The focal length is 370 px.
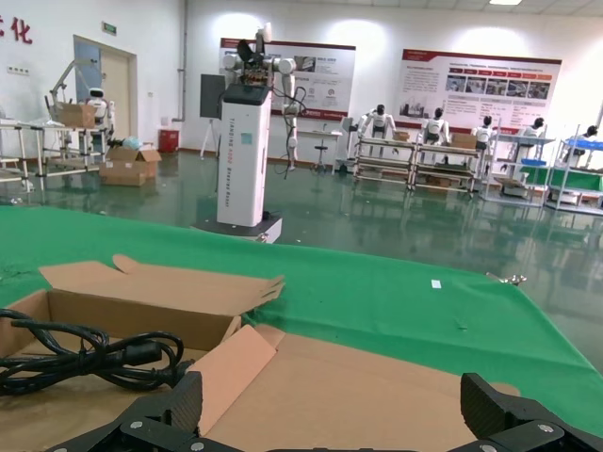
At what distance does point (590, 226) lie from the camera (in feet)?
15.236

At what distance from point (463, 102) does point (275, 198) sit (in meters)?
3.770

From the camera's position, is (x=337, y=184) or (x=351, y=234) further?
(x=337, y=184)

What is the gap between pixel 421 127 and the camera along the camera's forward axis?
6244 mm

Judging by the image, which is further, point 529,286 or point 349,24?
point 349,24

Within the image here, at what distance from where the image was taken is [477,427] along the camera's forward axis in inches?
5.21

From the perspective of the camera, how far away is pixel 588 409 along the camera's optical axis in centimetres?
40.2

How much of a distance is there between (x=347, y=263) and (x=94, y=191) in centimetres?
430.9

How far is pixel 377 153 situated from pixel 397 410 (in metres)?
6.125

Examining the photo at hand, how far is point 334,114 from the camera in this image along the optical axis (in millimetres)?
6522

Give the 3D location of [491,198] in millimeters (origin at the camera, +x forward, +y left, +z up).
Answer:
(5710, -2921, 467)

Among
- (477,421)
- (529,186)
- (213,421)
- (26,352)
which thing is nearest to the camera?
(477,421)

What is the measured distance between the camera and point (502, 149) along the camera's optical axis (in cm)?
597.9

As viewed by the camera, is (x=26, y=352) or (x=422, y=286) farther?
(x=422, y=286)

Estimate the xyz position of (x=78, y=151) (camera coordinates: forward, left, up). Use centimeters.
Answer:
(499.6, 307.1, 105.4)

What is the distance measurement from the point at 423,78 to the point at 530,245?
3.607 meters

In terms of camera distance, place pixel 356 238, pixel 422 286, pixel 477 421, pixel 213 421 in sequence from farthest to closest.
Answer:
pixel 356 238, pixel 422 286, pixel 213 421, pixel 477 421

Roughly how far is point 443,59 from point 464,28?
0.560 metres

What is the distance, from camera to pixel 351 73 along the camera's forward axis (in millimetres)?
6311

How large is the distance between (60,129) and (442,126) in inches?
211.54

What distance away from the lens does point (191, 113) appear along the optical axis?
23.114 feet

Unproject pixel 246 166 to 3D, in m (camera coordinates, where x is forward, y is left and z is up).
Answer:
(2.543, 0.393, 0.427)

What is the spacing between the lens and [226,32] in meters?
6.499
